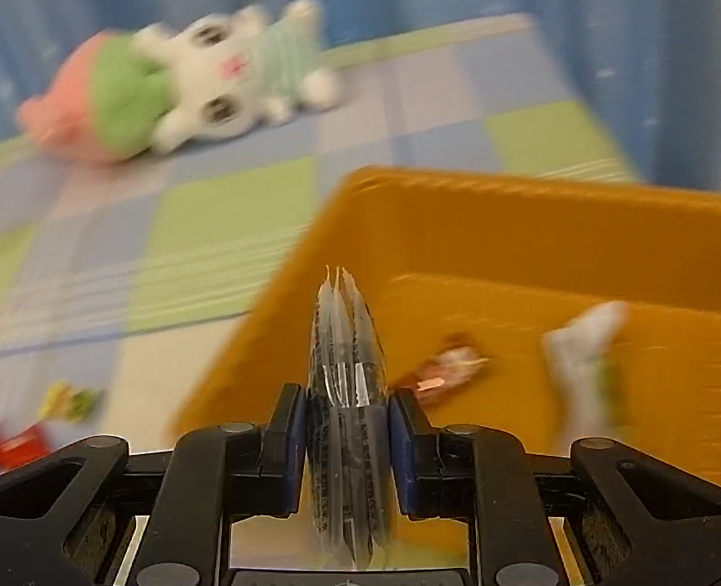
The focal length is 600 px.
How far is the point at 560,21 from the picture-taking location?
0.78 m

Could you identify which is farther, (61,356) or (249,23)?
(249,23)

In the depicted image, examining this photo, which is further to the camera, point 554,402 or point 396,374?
point 396,374

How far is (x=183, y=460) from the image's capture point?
84mm

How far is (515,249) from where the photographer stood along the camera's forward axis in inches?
14.07

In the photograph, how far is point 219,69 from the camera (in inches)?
21.27

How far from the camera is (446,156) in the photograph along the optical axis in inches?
19.04

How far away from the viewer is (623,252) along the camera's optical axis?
325 mm

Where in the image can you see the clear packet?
(346, 344)

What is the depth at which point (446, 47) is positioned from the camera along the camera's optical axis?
630mm

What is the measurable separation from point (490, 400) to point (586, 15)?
2.237ft

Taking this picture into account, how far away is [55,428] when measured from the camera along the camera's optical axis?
379 millimetres

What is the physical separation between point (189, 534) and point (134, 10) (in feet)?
2.89

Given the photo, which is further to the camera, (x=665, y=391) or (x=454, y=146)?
(x=454, y=146)

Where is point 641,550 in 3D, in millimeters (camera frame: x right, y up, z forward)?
(32, -30, 61)

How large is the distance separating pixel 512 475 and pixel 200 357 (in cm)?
33.9

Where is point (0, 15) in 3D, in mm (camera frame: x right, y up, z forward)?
(-513, 389, 705)

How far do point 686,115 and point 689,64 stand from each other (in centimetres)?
8.6
